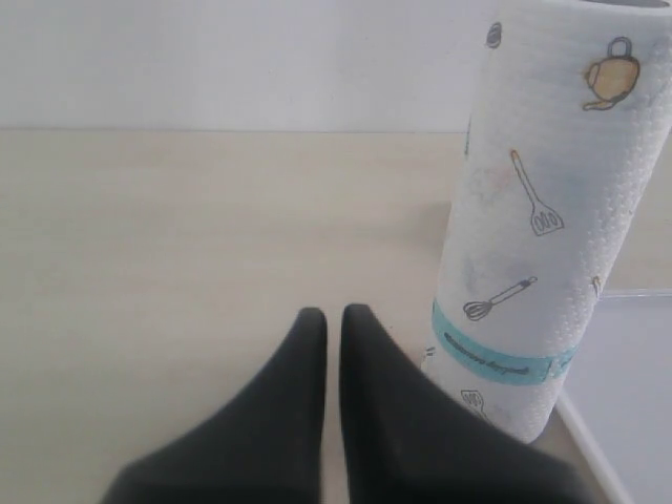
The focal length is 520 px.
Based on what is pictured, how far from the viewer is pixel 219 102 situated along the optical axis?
25.21 inches

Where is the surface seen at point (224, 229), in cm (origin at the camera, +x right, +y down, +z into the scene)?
(-10.2, 0.1, 48.0)

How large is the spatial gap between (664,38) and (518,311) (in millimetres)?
123

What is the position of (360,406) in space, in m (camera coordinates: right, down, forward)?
(0.004, 0.030, 0.087)

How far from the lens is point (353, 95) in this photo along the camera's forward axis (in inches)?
25.89

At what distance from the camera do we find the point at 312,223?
1.639ft

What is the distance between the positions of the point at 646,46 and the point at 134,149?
1.786ft

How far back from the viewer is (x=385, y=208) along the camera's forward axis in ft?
1.75

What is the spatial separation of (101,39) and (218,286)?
350 millimetres

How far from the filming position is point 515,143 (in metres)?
0.21

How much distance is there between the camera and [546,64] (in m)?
0.19

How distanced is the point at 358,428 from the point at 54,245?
0.43 meters

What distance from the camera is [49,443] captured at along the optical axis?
29.0 centimetres

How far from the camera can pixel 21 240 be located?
44.2cm

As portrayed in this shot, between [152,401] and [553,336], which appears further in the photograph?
[152,401]

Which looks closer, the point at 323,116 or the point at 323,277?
the point at 323,277

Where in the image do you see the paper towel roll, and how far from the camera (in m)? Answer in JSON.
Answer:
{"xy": [546, 211], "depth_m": 0.214}

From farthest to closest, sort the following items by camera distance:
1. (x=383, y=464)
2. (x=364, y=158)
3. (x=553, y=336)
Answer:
(x=364, y=158) → (x=553, y=336) → (x=383, y=464)
